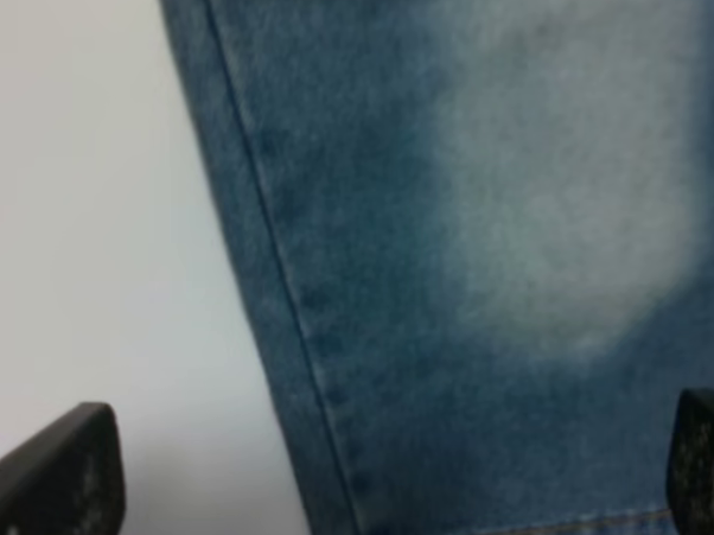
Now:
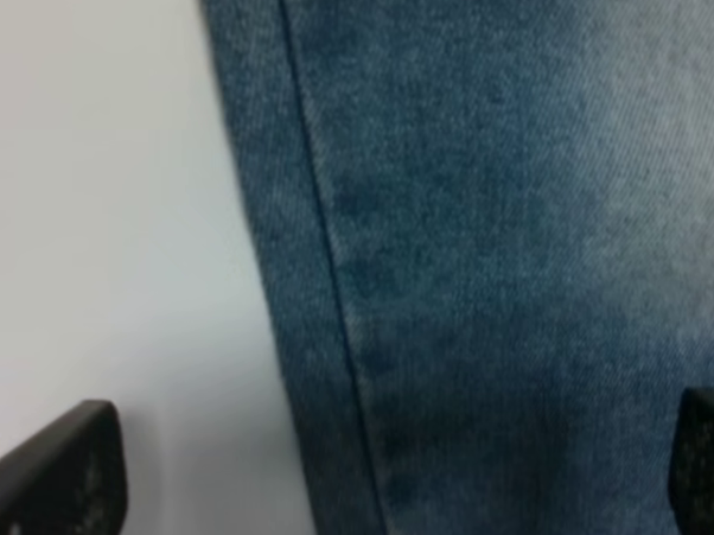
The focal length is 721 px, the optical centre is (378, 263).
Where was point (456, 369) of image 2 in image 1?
[388, 397]
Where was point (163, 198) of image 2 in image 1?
[194, 307]
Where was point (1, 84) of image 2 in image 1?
[95, 251]
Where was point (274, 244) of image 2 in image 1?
[264, 328]
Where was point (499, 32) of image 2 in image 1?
[391, 190]
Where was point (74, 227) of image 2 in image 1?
[140, 330]
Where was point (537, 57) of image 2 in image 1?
[416, 201]
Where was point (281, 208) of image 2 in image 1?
[267, 305]
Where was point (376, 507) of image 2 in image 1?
[345, 496]
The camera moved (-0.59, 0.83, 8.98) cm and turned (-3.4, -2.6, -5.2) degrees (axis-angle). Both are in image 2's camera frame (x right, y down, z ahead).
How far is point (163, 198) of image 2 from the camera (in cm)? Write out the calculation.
Same point in image 1: (194, 307)
Lens distortion: small
With the camera's turn undone = (194, 307) rotated by (3.4, 2.6, 5.2) degrees = (227, 249)
Disparity in x = 227 - 163 = 64 px
Pixels from centre = 227 - 378 = -151 px
Depth = (focal length * move right - pixels from centre * move ahead) / disparity = (721 * (-0.59) - (-151) * 8.98) / 64 = (-425.39 - (-1355.98)) / 64 = 930.59 / 64 = 14.5 cm
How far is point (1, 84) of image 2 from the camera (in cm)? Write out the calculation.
Same point in image 1: (95, 251)
Lens distortion: small
With the camera's turn undone = (95, 251) rotated by (3.4, 2.6, 5.2) degrees = (135, 185)
Disparity in x = 135 - 1 = 134 px
Pixels from centre = 135 - 378 = -243 px
Depth = (focal length * move right - pixels from centre * move ahead) / disparity = (721 * (-0.59) - (-243) * 8.98) / 134 = (-425.39 - (-2182.14)) / 134 = 1756.75 / 134 = 13.1 cm
